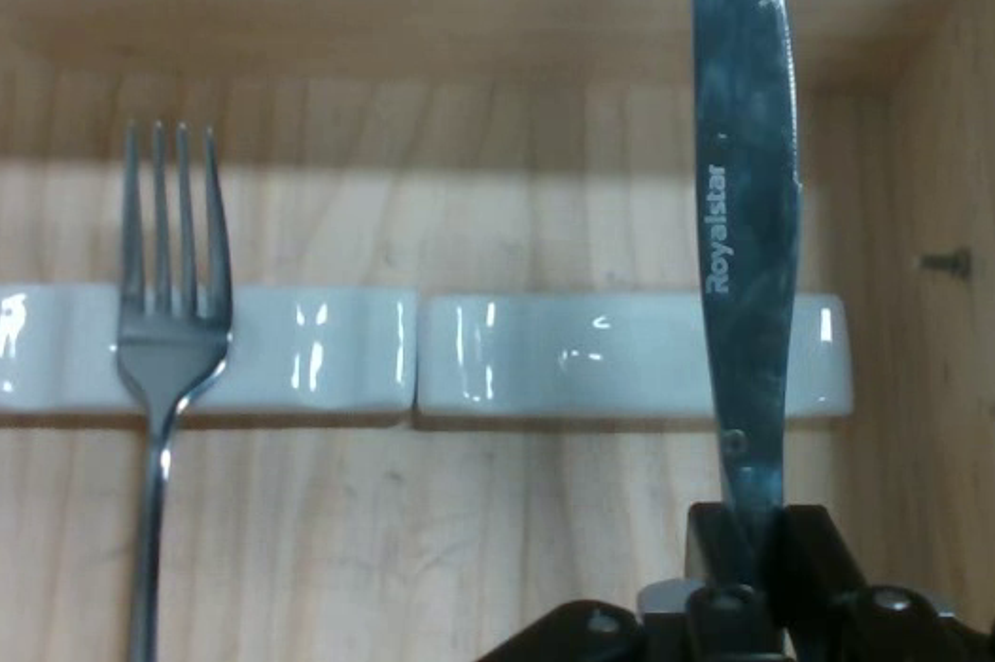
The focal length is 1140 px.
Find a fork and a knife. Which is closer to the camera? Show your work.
Fork: at (163, 401), depth ≈ 28.7 cm
Knife: at (744, 227), depth ≈ 17.8 cm
Comparison: 17.8 < 28.7
Answer: knife
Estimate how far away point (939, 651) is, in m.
0.121
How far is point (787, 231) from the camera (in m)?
0.178
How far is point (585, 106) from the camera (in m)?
0.327
